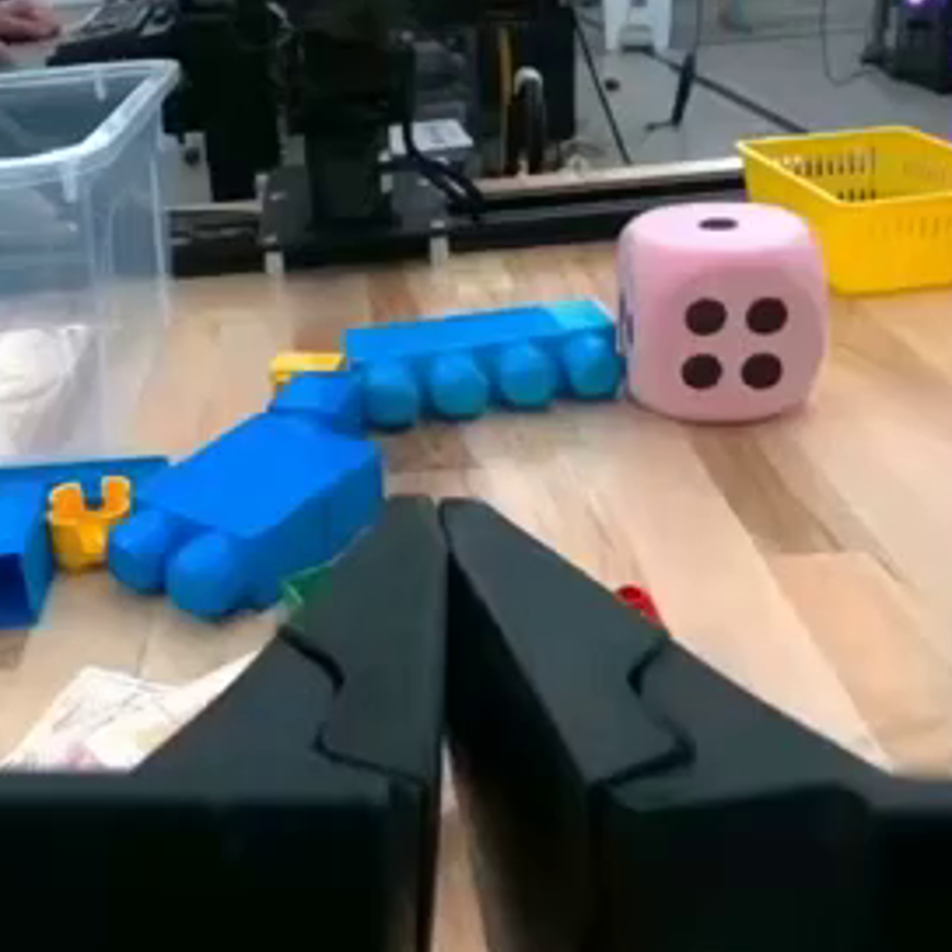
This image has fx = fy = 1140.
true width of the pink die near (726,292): 0.085 m
